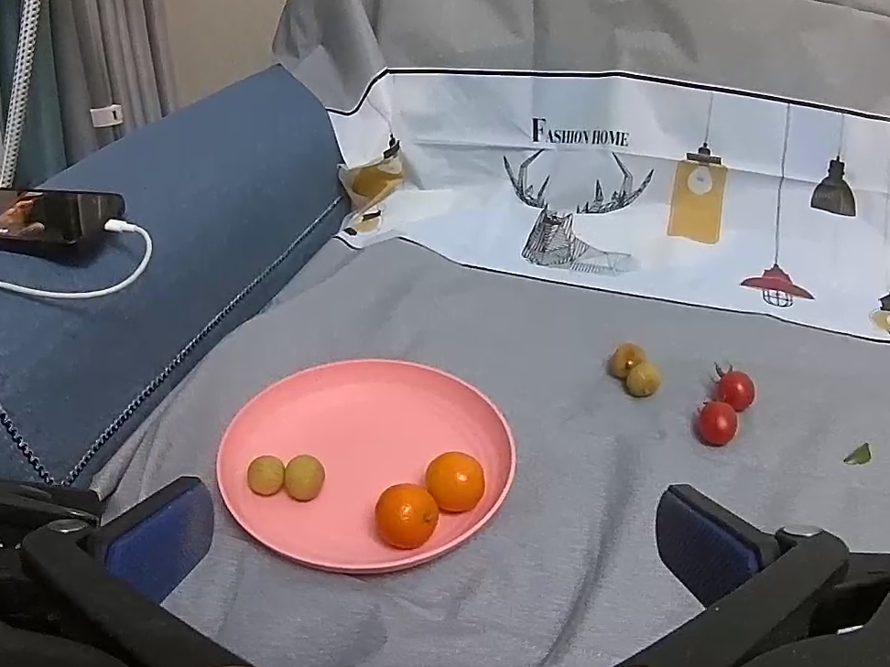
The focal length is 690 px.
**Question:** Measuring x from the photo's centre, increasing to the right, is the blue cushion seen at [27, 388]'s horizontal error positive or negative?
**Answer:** Negative

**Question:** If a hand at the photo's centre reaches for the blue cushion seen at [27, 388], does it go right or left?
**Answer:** Left

